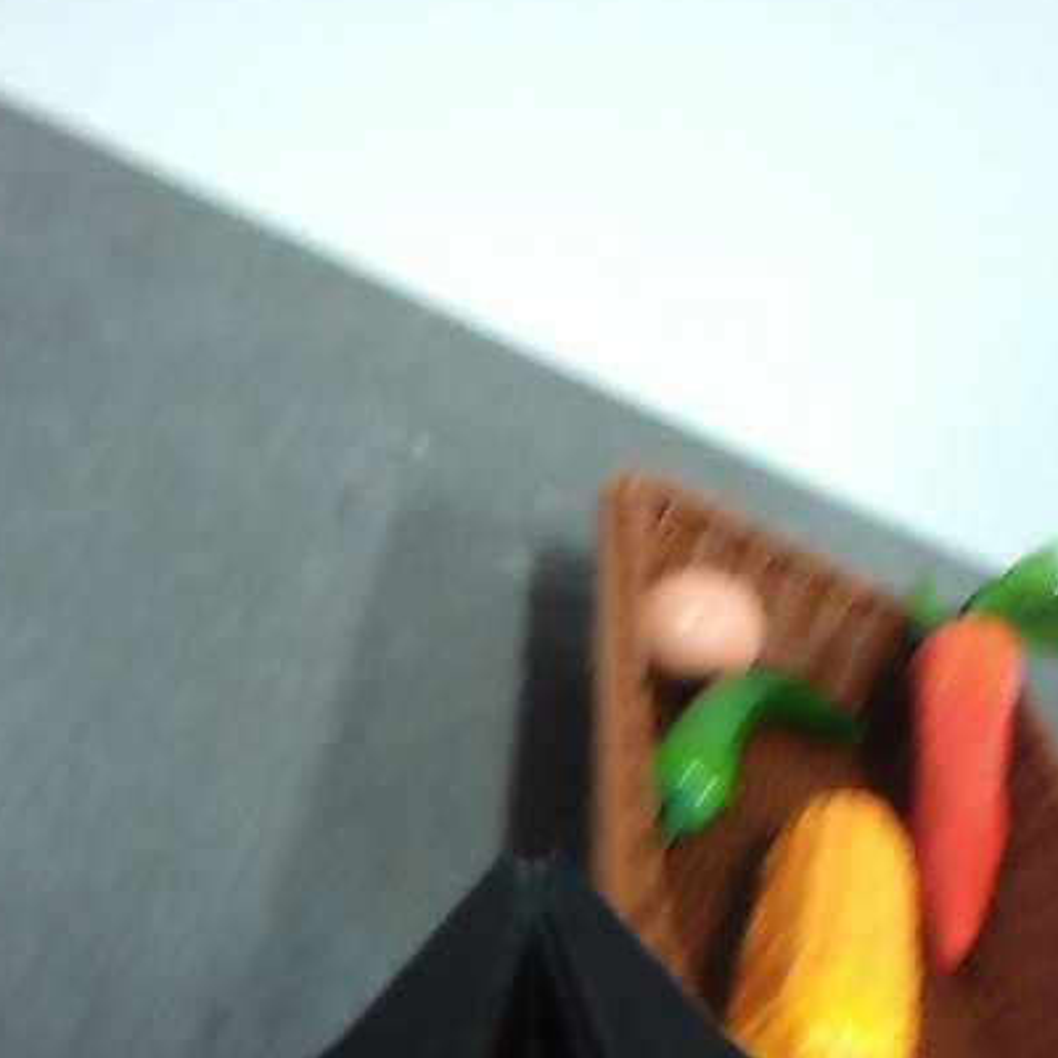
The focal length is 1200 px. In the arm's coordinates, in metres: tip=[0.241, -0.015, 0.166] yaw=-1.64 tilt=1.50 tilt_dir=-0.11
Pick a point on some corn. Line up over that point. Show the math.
Corn: at (831, 961)
Going straight down, the gripper lands: below the image
Gap right in the image: about 0.121 m
Gap up in the image: about 0.133 m
Image right, in the arm's axes = (cos(yaw), sin(yaw)) = (cos(-1.64), sin(-1.64)) = (-0.069, -0.998)
Image up, in the arm's axes = (-sin(yaw), cos(yaw)) = (0.998, -0.069)
Move = gap right * image right + gap up * image up = 0.121 * (-0.069, -0.998) + 0.133 * (0.998, -0.069) = (0.124, -0.130) m
New position = tip + move = (0.241, -0.015) + (0.124, -0.130) = (0.365, -0.145) m
Distance to move = sqrt(0.124^2 + (-0.130)^2) = 0.180 m
Already lined up (within 0.02 m)? 0.180 >= 0.02, so no
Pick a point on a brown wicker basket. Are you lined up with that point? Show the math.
Brown wicker basket: at (620, 651)
Going straight down, the gripper lands: below the image
Gap right in the image: about 0.061 m
Gap up in the image: about 0.220 m
Image right, in the arm's axes = (cos(yaw), sin(yaw)) = (cos(-1.64), sin(-1.64)) = (-0.069, -0.998)
Image up, in the arm's axes = (-sin(yaw), cos(yaw)) = (0.998, -0.069)
Move = gap right * image right + gap up * image up = 0.061 * (-0.069, -0.998) + 0.220 * (0.998, -0.069) = (0.215, -0.076) m
New position = tip + move = (0.241, -0.015) + (0.215, -0.076) = (0.456, -0.091) m
Distance to move = sqrt(0.215^2 + (-0.076)^2) = 0.228 m
Lined up (within 0.02 m)? 0.228 >= 0.02, so no
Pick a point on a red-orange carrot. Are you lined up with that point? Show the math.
Red-orange carrot: at (964, 752)
Going straight down, the gripper lands: below the image
Gap right in the image: about 0.212 m
Gap up in the image: about 0.279 m
Image right, in the arm's axes = (cos(yaw), sin(yaw)) = (cos(-1.64), sin(-1.64)) = (-0.069, -0.998)
Image up, in the arm's axes = (-sin(yaw), cos(yaw)) = (0.998, -0.069)
Move = gap right * image right + gap up * image up = 0.212 * (-0.069, -0.998) + 0.279 * (0.998, -0.069) = (0.264, -0.231) m
New position = tip + move = (0.241, -0.015) + (0.264, -0.231) = (0.505, -0.246) m
Distance to move = sqrt(0.264^2 + (-0.231)^2) = 0.351 m
Lined up (within 0.02 m)? 0.351 >= 0.02, so no
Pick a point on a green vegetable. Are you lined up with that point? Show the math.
Green vegetable: at (726, 728)
Going straight down, the gripper lands: below the image
Gap right in the image: about 0.114 m
Gap up in the image: about 0.247 m
Image right, in the arm's axes = (cos(yaw), sin(yaw)) = (cos(-1.64), sin(-1.64)) = (-0.069, -0.998)
Image up, in the arm's axes = (-sin(yaw), cos(yaw)) = (0.998, -0.069)
Move = gap right * image right + gap up * image up = 0.114 * (-0.069, -0.998) + 0.247 * (0.998, -0.069) = (0.239, -0.131) m
New position = tip + move = (0.241, -0.015) + (0.239, -0.131) = (0.480, -0.146) m
Distance to move = sqrt(0.239^2 + (-0.131)^2) = 0.273 m
Lined up (within 0.02 m)? 0.273 >= 0.02, so no
